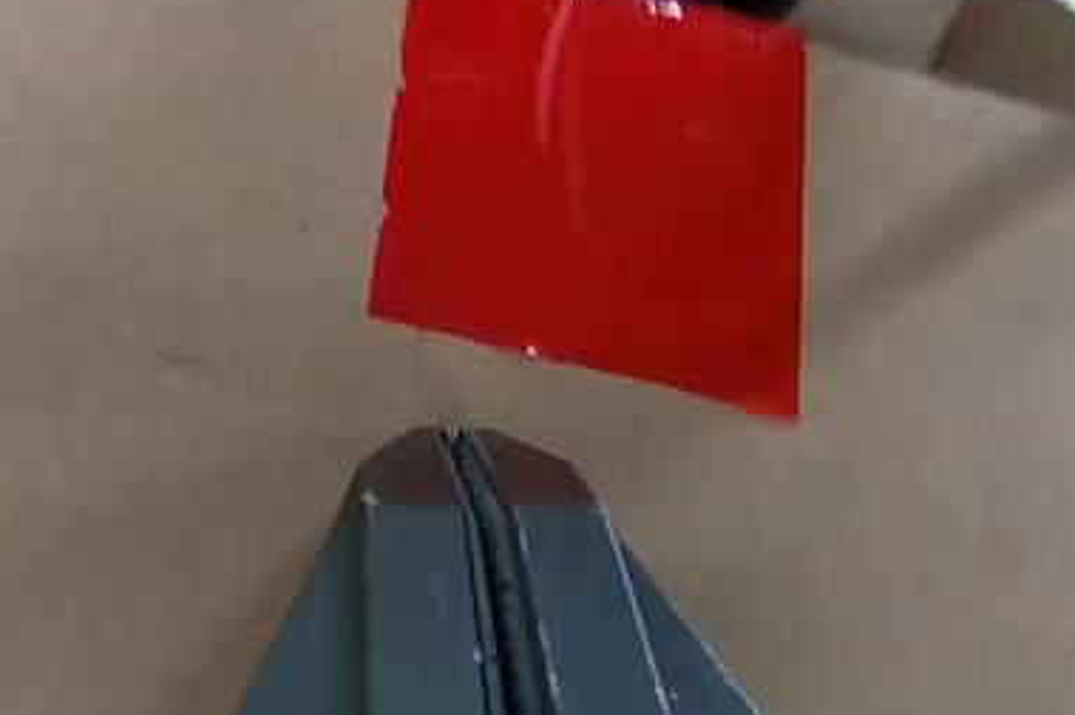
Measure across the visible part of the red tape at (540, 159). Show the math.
True size ~ 4.5 cm
Endpoints: (393, 122), (800, 227)
Size in the image = sqrt((800 - 393)**2 + (227 - 122)**2) = 420 px
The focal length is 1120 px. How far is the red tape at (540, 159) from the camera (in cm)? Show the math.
Depth = focal length * true size / size in the image = 1120 * 4.5 / 420 = 12.0 cm
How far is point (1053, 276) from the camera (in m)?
0.119
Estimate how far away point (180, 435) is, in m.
0.101
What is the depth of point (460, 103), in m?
0.114
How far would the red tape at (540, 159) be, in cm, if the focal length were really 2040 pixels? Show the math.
Depth = focal length * true size / size in the image = 2040 * 4.5 / 420 = 21.9 cm
